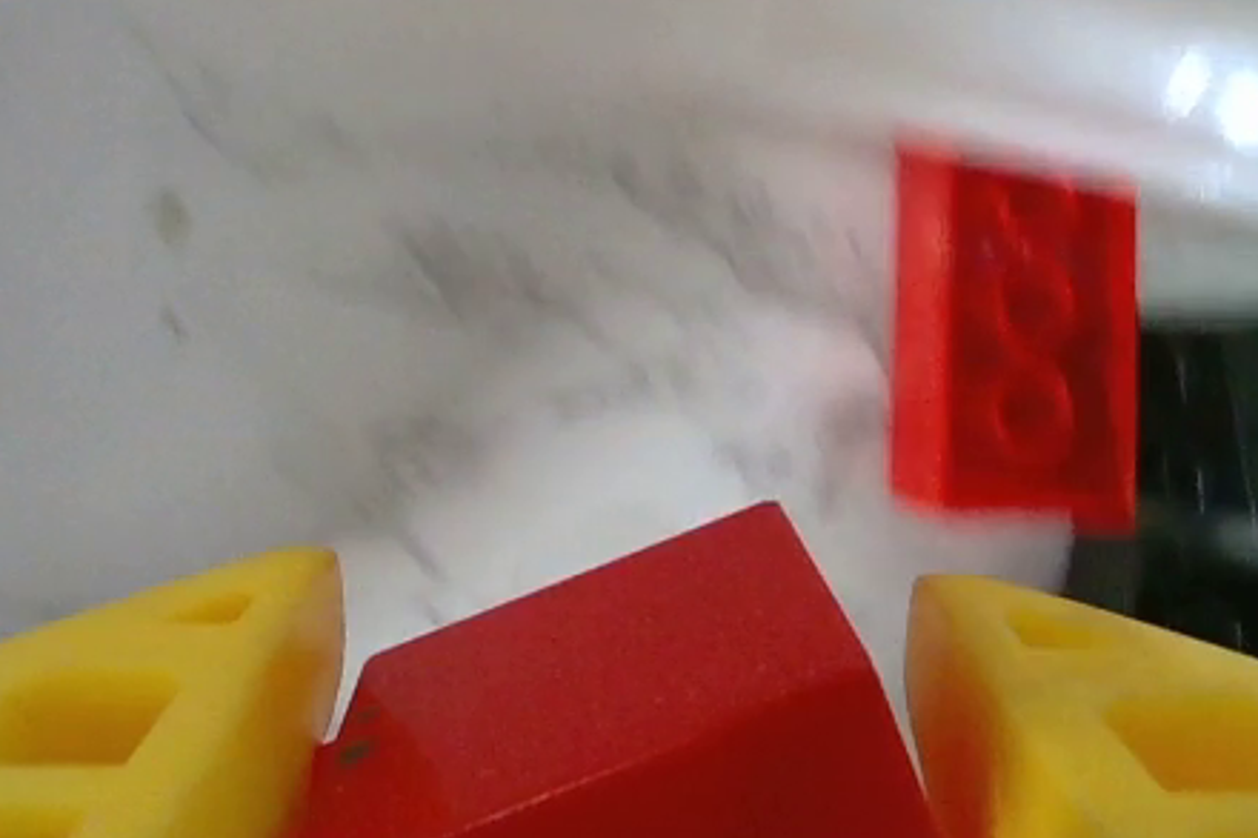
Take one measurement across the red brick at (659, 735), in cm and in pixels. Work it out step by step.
Physical size ≈ 4.2 cm
Edge pixels: (335, 735), (899, 735)
Size in pixels = 899 − 335 = 564 px
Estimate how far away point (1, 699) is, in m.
0.069
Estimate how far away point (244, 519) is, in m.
0.166
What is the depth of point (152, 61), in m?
0.167
